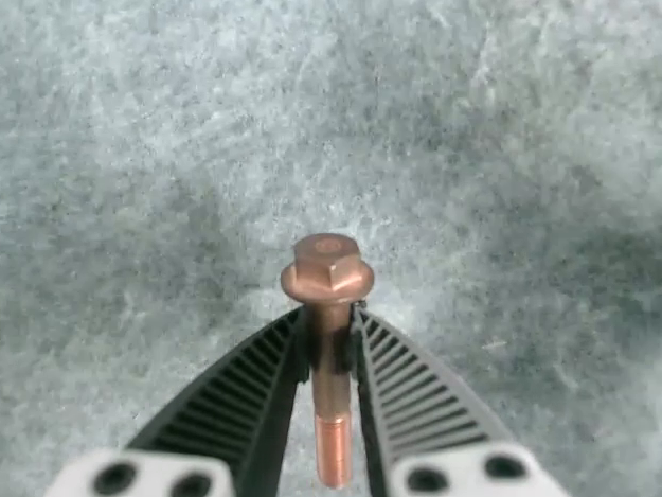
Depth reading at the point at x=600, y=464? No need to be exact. Approx. 17 centimeters.
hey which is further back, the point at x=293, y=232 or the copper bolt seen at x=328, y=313 The point at x=293, y=232.
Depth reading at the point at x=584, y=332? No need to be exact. Approx. 17 centimeters.
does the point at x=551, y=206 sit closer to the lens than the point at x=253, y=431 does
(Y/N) N.
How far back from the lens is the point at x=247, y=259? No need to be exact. Approx. 18 centimeters.
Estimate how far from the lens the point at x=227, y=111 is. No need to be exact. Approx. 18 centimeters.
